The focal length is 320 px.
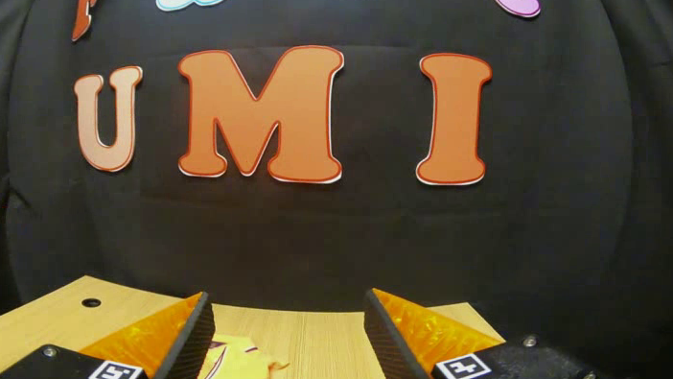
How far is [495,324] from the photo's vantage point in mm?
747

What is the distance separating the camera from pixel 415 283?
0.711 metres

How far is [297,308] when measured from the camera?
0.725 m

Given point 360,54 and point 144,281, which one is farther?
point 144,281

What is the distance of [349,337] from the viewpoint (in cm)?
59.4

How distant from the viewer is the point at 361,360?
20.07 inches

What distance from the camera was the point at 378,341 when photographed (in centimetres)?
12.8

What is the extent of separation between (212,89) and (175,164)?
21.3 cm

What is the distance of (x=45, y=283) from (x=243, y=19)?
1044mm

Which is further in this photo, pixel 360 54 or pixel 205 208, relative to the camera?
pixel 205 208

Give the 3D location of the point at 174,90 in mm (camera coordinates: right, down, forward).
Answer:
(-357, -250, 589)

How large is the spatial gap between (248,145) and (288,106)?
0.122m

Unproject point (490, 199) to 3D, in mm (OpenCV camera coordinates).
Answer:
(360, 32, 656)

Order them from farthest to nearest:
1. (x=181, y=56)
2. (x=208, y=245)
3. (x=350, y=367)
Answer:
(x=208, y=245), (x=181, y=56), (x=350, y=367)

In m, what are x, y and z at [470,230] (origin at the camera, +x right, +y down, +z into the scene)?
(0.317, 0.113, 0.675)

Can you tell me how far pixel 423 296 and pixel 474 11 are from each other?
2.545ft

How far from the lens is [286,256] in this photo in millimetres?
683

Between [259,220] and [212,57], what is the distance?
421mm

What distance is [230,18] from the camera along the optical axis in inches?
21.68

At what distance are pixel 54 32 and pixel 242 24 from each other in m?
0.623

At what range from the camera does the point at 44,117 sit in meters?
0.548

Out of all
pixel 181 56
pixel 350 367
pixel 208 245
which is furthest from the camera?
pixel 208 245

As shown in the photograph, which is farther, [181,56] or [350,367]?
[181,56]
